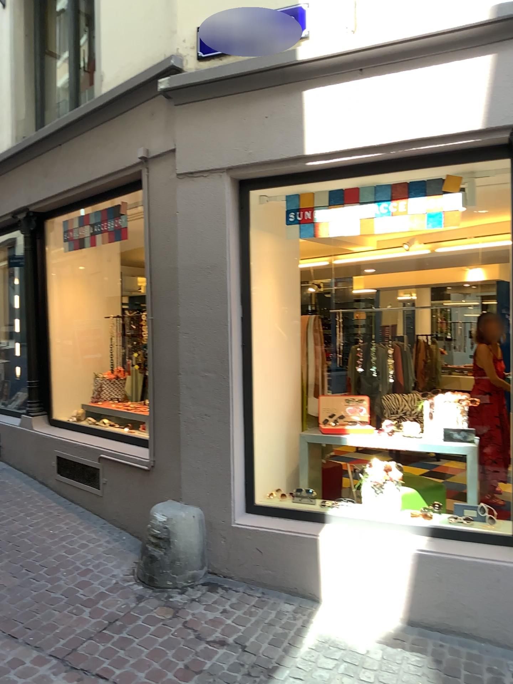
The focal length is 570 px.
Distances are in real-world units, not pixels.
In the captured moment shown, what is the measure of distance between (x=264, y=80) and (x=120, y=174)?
1423 mm

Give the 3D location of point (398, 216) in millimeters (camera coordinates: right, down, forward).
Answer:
(831, -731, 3369)

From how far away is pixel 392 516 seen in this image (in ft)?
11.5

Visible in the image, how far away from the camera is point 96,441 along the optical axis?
477 centimetres

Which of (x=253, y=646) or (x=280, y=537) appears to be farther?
(x=280, y=537)

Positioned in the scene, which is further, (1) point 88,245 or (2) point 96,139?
(1) point 88,245

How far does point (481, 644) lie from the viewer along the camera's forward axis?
3.08 meters

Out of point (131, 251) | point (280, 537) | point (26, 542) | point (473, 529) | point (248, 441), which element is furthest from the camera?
point (131, 251)

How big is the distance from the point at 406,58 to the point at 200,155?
136 cm

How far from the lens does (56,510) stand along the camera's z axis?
184 inches

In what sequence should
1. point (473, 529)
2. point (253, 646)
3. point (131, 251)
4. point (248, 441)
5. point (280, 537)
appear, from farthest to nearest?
1. point (131, 251)
2. point (248, 441)
3. point (280, 537)
4. point (473, 529)
5. point (253, 646)

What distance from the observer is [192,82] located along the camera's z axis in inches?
143

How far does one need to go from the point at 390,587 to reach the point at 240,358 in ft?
5.38

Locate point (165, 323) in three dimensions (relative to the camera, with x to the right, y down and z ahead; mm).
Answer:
(-622, -113, 3855)

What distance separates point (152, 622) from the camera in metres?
3.16

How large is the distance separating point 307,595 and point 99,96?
3.81 metres

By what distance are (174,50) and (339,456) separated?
3.16m

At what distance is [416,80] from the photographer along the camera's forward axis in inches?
124

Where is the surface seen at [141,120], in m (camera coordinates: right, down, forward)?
(-0.82, -1.56, 4.03)

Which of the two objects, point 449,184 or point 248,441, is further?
point 248,441

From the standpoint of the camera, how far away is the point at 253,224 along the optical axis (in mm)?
3854

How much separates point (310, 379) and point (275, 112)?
79.1 inches

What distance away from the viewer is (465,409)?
3.80 meters
